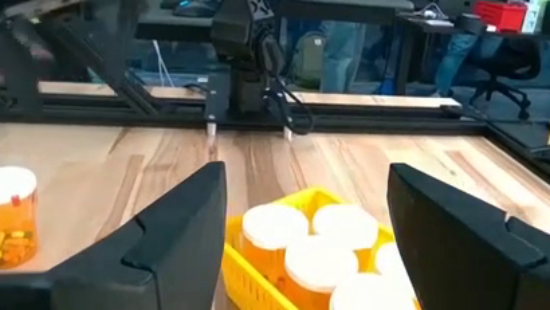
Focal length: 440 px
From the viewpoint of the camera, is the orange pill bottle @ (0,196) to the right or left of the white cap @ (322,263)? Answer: left
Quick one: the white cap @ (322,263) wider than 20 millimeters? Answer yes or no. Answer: Yes.
